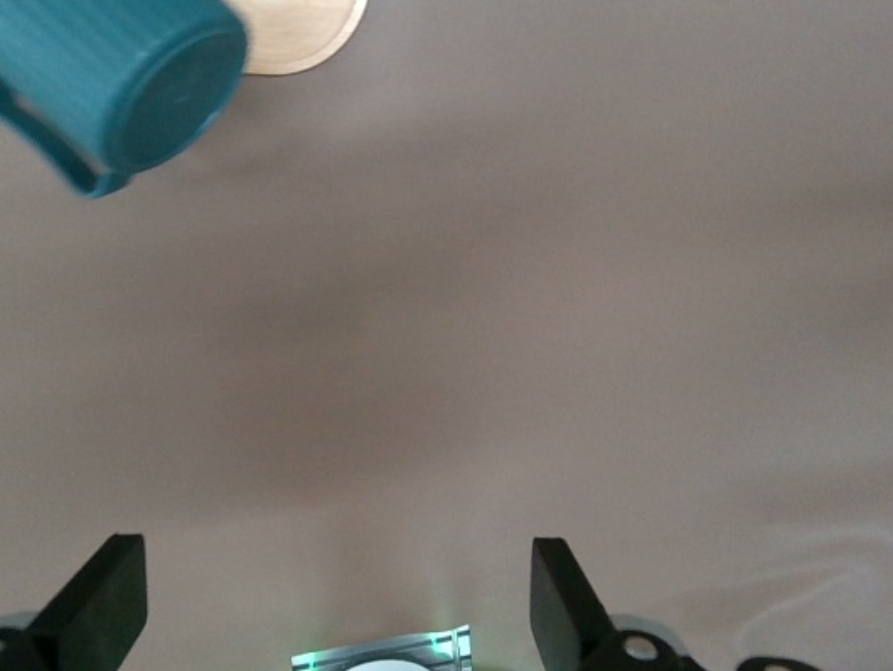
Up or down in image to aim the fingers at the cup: Up
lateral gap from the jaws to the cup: Left 8 centimetres
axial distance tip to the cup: 5 centimetres
